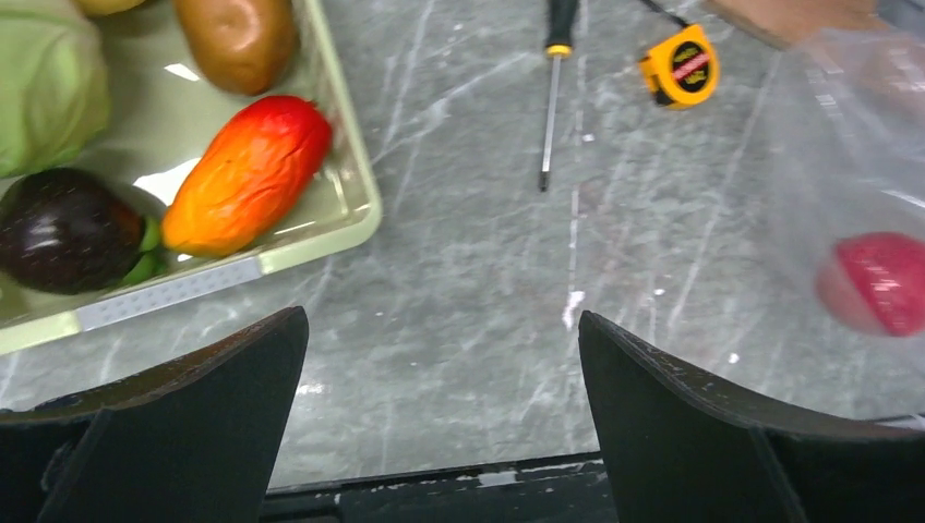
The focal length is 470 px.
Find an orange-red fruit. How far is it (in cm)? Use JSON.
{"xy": [242, 187], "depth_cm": 25.0}
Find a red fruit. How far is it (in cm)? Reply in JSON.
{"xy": [872, 275], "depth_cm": 32.6}
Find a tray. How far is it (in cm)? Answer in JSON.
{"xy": [171, 111], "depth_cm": 28.0}
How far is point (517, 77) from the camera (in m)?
0.35
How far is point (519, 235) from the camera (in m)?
0.36
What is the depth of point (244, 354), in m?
0.11
